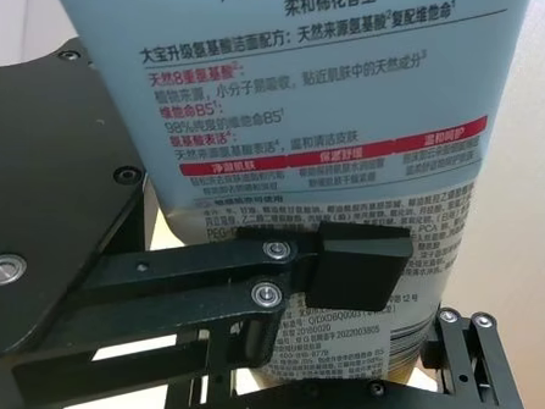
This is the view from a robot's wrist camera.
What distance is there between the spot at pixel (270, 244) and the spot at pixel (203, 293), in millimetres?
14 mm
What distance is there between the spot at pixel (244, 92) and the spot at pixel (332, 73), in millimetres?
12 mm
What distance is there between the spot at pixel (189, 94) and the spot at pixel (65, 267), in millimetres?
33 mm
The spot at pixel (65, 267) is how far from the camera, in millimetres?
75 mm
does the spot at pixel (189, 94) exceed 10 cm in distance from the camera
No
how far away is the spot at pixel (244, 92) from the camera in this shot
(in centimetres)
6.7 cm
